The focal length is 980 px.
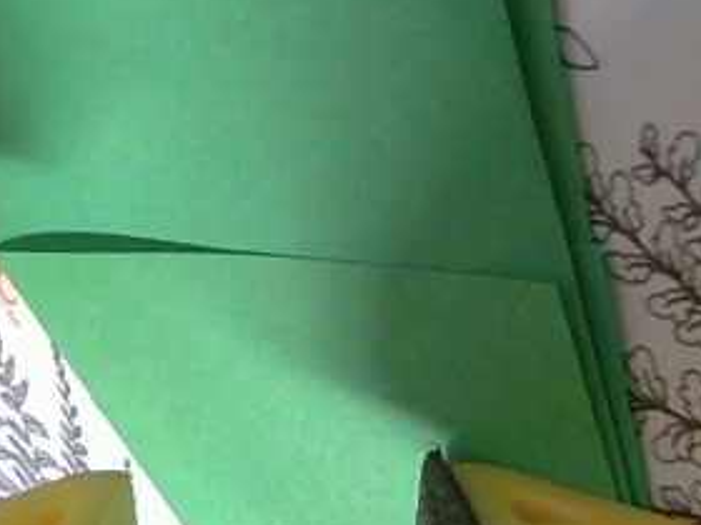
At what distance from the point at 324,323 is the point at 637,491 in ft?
0.12

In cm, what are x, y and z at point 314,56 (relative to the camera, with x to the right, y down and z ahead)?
(-0.4, -2.0, 9.2)

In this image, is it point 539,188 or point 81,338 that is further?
point 81,338

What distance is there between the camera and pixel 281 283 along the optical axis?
0.11 m

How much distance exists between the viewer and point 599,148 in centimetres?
7.7

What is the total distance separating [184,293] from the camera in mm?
123

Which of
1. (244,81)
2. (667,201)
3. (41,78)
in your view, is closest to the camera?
(667,201)

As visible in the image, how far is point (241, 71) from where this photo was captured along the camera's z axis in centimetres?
10.1

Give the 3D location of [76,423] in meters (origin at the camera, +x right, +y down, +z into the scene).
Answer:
(-0.049, 0.029, 0.176)

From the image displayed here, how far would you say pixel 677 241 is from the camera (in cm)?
7.5

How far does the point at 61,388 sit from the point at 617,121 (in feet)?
0.42

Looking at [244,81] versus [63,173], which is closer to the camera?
[244,81]

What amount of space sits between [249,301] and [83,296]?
4.0 centimetres

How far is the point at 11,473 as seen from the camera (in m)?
0.21

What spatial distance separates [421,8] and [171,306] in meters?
0.06

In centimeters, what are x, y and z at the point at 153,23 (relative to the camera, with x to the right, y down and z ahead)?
(-2.3, -2.7, 10.9)

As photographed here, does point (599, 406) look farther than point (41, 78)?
No

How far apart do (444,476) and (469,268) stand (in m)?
0.02

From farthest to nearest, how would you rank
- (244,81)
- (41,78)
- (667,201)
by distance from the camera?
1. (41,78)
2. (244,81)
3. (667,201)

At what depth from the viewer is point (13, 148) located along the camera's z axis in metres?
0.15

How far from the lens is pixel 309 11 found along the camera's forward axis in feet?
0.30

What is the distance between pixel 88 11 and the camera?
0.12 meters

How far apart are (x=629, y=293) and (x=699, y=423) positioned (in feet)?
0.04
